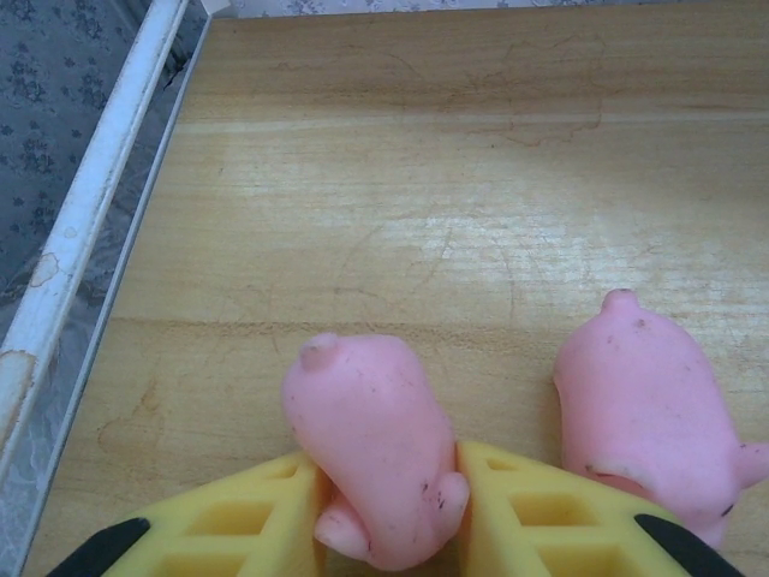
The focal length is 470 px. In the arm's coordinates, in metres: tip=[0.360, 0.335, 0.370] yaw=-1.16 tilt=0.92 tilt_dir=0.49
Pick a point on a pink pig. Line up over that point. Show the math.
Pink pig: pixel (361, 415)
Where the gripper would land: (391, 466)
Error right in the picture ≈ -0.002 m
Error up in the picture ≈ 0.004 m
Picture right, in the arm's axes = (cos(yaw), sin(yaw)) = (cos(-1.16), sin(-1.16)) = (0.399, -0.917)
Picture up, in the arm's axes = (-sin(yaw), cos(yaw)) = (0.917, 0.399)
Move = error right × picture right + error up × picture up = -0.002 × (0.399, -0.917) + 0.004 × (0.917, 0.399) = (0.003, 0.003) m
Target = tip + move = (0.360, 0.335) + (0.003, 0.003) = (0.363, 0.338) m
Distance to move = √(0.003² + 0.003²) = 0.004 m
Lined up to begin with (within 0.02 m)? 0.004 < 0.02, so yes
